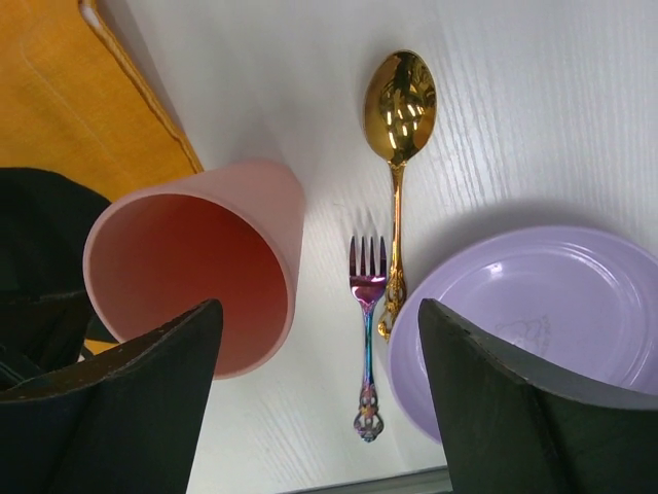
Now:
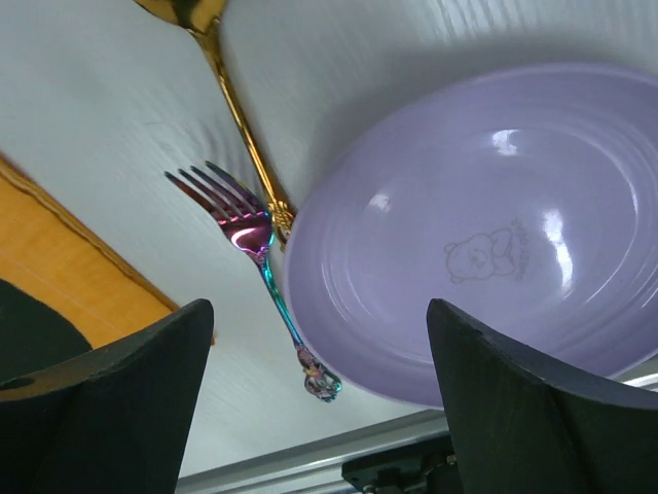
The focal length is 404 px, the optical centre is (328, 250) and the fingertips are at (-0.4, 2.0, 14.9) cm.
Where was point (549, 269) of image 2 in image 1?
[560, 356]
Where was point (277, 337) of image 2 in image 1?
[348, 374]
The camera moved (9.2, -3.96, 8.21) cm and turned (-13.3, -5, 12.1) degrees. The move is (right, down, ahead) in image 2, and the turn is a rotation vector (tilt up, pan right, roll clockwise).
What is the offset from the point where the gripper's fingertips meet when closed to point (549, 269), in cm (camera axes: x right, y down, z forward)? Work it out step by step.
Match in image 1: (560, 356)
Lens distortion: small
Without the rotation = (560, 356) rotated by (13.3, 5, -12.1) degrees = (612, 208)
Disparity in x = 612 - 549 = 63 px
Pixels from centre = 612 - 328 = 284 px
Depth = (focal length * move right - pixels from centre * move ahead) / disparity = (404 * 9.2 - 284 * 8.21) / 63 = (3716.8 - 2331.64) / 63 = 1385.16 / 63 = 22.0 cm
Right of the camera = (x - centre x) * depth / focal length = (549 - 328) * 22.0 / 404 = 12.0 cm
Down from the camera = (y - centre y) * depth / focal length = (269 - 250) * 22.0 / 404 = 1.0 cm
From the fingertips = (right, down, depth) - fingertips = (12.0, 1.0, 22.0) - (-0.4, 2.0, 14.9) = (12.4, -1.0, 7.1) cm
Is that point where the fingertips would close? no
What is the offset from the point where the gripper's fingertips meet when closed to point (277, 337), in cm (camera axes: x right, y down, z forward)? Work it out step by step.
Match in image 1: (348, 374)
Lens distortion: small
Without the rotation = (348, 374) rotated by (13.3, 5, -12.1) degrees = (397, 268)
Disparity in x = 397 - 277 = 120 px
Pixels from centre = 397 - 328 = 69 px
Depth = (focal length * move right - pixels from centre * move ahead) / disparity = (404 * 9.2 - 69 * 8.21) / 120 = (3716.8 - 566.49) / 120 = 3150.31 / 120 = 26.3 cm
Right of the camera = (x - centre x) * depth / focal length = (277 - 328) * 26.3 / 404 = -3.3 cm
Down from the camera = (y - centre y) * depth / focal length = (337 - 250) * 26.3 / 404 = 5.7 cm
From the fingertips = (right, down, depth) - fingertips = (-3.3, 5.7, 26.3) - (-0.4, 2.0, 14.9) = (-2.9, 3.7, 11.4) cm
Is that point where the fingertips would close? no
